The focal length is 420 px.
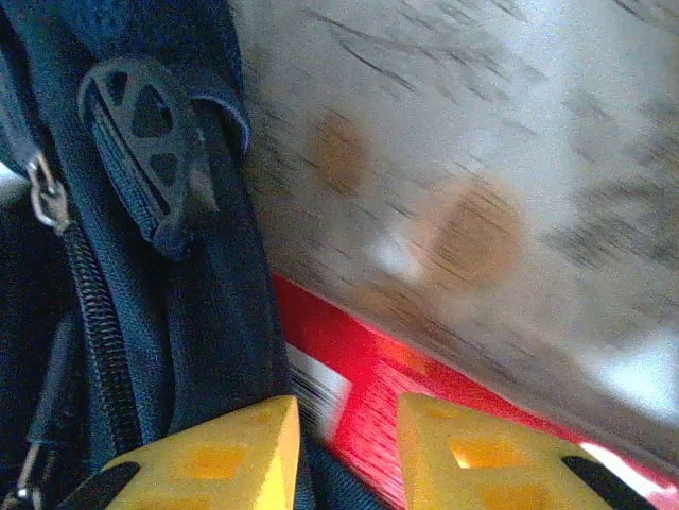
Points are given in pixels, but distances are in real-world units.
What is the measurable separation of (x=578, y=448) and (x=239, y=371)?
2.62 inches

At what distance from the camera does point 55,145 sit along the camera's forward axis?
10.8cm

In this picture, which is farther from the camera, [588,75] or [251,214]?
[251,214]

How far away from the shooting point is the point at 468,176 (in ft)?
0.31

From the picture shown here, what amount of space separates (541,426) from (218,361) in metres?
0.08

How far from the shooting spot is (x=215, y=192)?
0.332 feet

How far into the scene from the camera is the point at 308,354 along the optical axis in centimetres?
12.8

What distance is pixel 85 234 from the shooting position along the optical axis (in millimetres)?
105

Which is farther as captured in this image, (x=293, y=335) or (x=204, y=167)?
(x=293, y=335)

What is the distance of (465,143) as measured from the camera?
9.1 cm

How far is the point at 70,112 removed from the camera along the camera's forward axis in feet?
0.35

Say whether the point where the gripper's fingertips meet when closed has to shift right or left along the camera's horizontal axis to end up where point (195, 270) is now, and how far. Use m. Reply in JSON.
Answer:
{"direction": "left", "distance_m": 0.037}

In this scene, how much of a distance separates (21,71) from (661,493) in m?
0.19

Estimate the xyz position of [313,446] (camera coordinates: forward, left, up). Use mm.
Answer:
(126, 9, -58)

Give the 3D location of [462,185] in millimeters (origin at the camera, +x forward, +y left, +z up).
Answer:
(95, -27, 16)

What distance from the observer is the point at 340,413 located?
0.12 m

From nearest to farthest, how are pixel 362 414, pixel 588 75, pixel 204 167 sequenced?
pixel 588 75
pixel 204 167
pixel 362 414

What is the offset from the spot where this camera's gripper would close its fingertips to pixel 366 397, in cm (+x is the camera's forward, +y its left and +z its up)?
(2.7, -0.6, -0.6)

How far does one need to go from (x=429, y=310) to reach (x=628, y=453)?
0.06m

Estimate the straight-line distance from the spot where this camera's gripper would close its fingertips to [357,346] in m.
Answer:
0.03

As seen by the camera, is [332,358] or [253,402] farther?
[332,358]

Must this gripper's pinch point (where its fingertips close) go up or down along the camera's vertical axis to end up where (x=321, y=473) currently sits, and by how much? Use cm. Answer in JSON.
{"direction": "down", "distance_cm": 2.9}

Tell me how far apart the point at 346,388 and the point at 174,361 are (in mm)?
51

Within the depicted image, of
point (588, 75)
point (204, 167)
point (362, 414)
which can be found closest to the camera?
point (588, 75)

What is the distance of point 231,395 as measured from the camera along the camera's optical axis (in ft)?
0.30

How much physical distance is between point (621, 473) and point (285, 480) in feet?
0.25

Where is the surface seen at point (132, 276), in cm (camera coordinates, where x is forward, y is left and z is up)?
(10.1, 5.1, -0.5)
